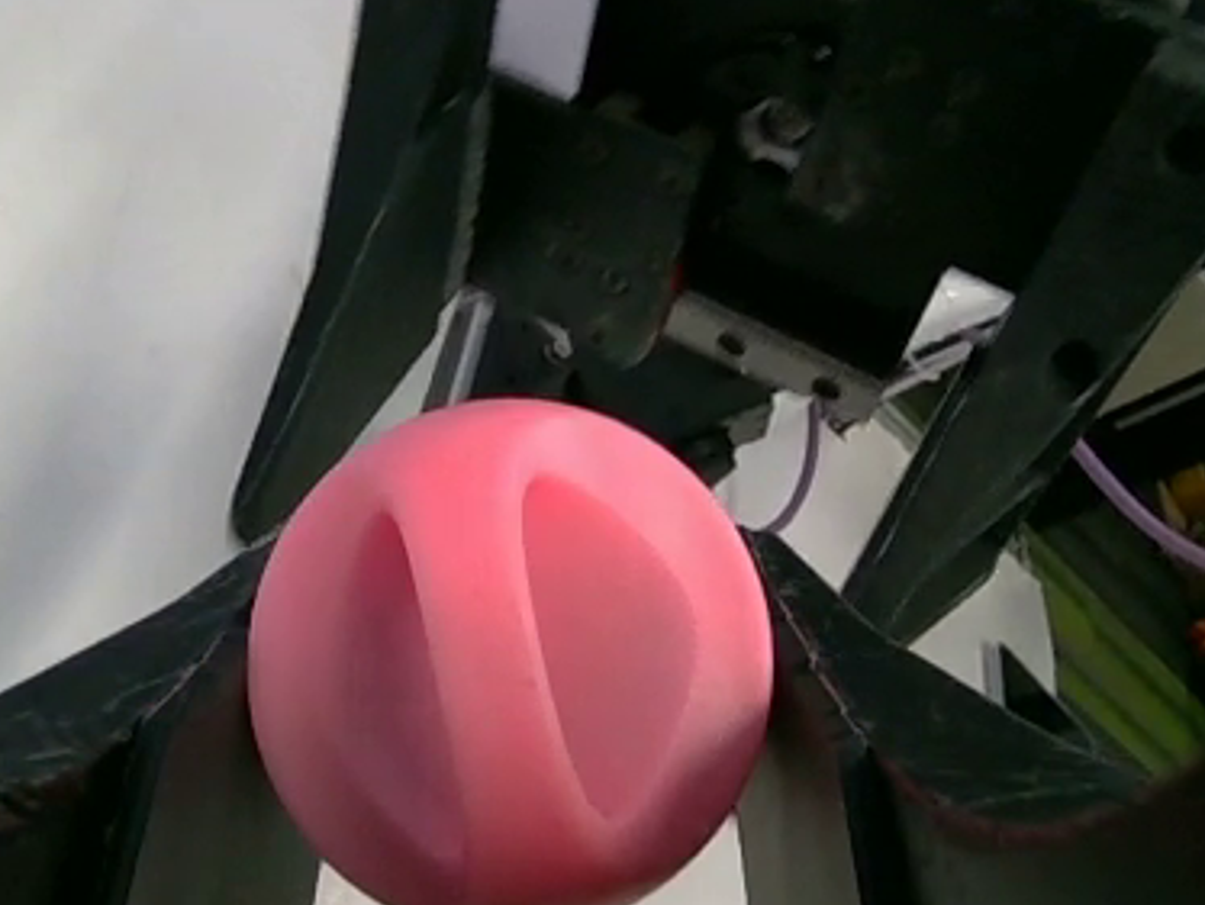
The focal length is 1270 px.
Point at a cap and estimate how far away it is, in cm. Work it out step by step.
Position in the image: (510, 658)
Endpoints: (246, 668), (771, 668)
Apparent size = 771 - 246 = 525 px
True size ≈ 4.3 cm
Depth = focal length * true size / apparent size = 1270 * 4.3 / 525 = 10.4 cm
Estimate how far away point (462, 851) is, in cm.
9.7
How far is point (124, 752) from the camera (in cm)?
8.0
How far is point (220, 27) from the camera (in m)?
0.61
